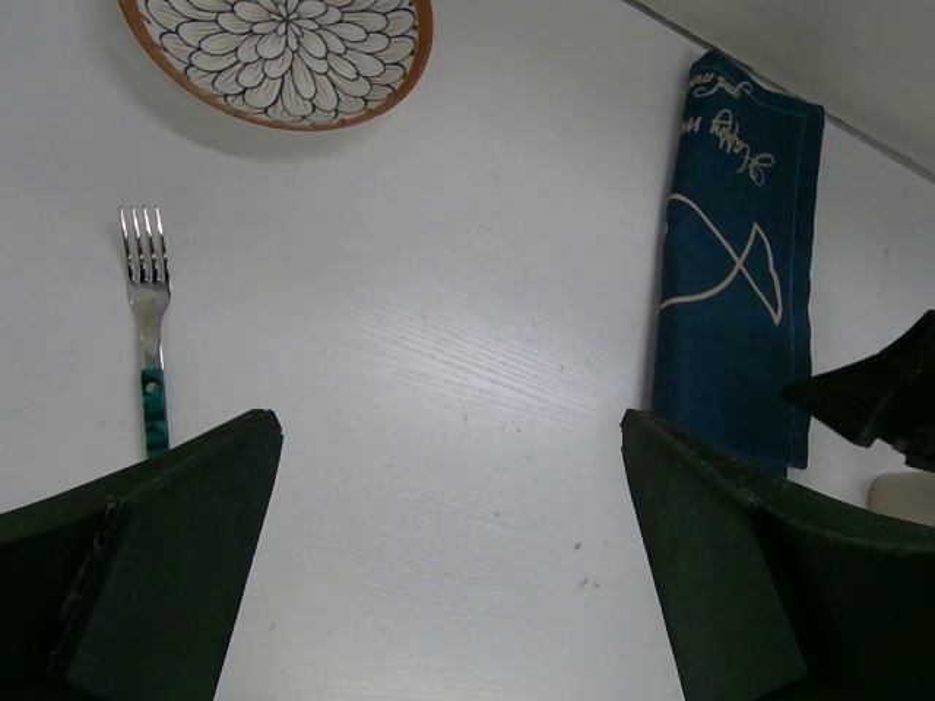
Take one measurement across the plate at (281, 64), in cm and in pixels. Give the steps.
Physical size ≈ 17.4 cm
Opposite edges: (158, 65), (424, 65)
Size in pixels = 424 − 158 = 266 px
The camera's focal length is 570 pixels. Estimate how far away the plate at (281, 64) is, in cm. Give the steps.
Distance = focal length × physical size ÷ size in pixels = 570 × 17.4 ÷ 266 = 37.3 cm
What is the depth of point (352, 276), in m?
0.402
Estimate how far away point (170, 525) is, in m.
0.097
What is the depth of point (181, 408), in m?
0.353
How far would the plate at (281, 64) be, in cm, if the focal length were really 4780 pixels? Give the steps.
Distance = focal length × physical size ÷ size in pixels = 4780 × 17.4 ÷ 266 = 312.7 cm
